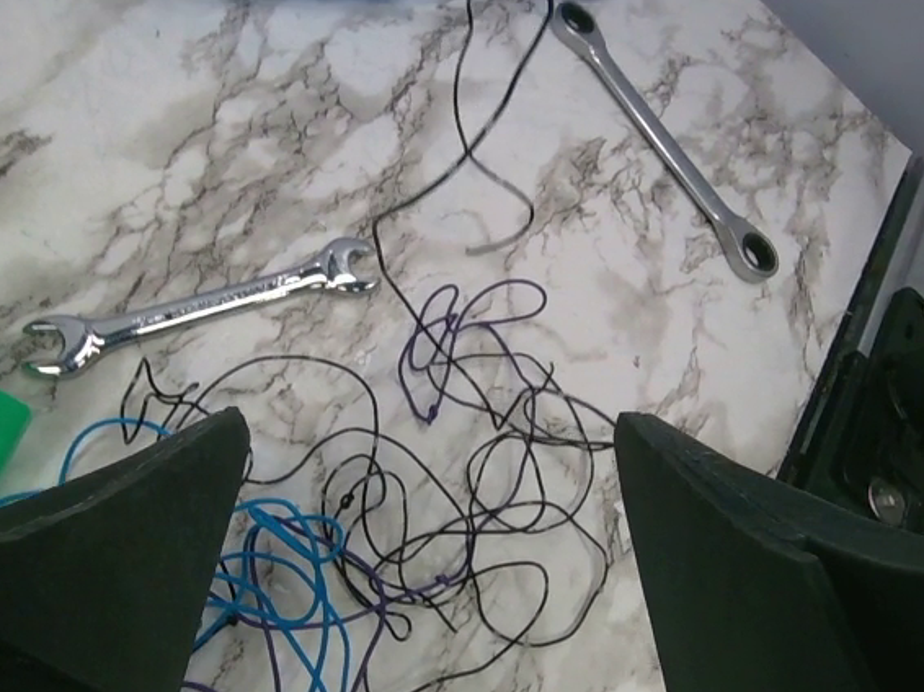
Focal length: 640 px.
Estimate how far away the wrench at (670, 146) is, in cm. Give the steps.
Physical size ≈ 23.1 cm
Endpoints: (562, 3), (767, 276)
Size in the image = √((767 - 562)² + (276 - 3)²) = 341 px
Depth = focal length · physical size / size in the image = 640 · 23.1 / 341 = 43.4 cm
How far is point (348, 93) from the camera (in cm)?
34.3
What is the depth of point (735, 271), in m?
0.416
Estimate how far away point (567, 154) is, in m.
0.394
